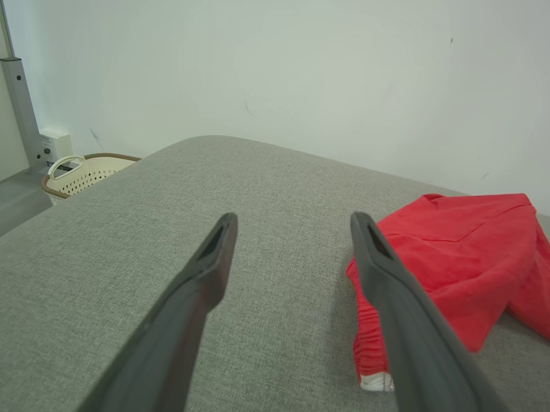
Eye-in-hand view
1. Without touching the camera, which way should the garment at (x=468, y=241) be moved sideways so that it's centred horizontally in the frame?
left
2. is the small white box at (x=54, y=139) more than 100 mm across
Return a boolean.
False
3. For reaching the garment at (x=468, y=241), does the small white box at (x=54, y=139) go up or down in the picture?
down
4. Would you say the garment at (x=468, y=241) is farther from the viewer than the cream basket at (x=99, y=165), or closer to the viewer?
closer
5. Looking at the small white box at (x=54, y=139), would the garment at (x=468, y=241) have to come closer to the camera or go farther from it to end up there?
farther
